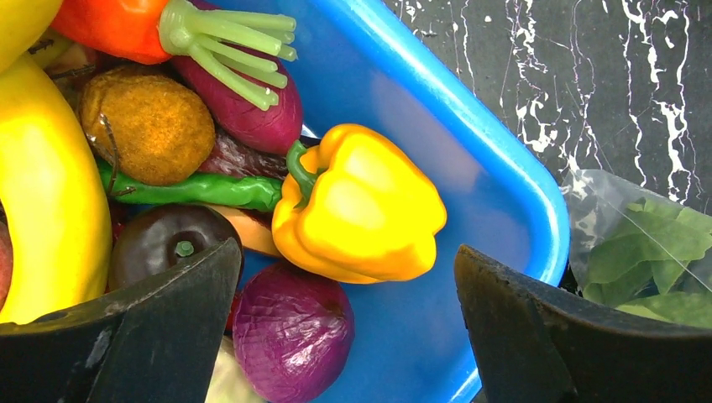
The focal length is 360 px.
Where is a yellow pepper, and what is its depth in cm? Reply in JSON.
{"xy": [359, 218], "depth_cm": 16.2}
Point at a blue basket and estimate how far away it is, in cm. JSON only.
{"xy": [374, 81], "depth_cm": 14.5}
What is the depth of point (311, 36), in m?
0.145
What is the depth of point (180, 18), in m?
0.141
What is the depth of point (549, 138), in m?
0.286
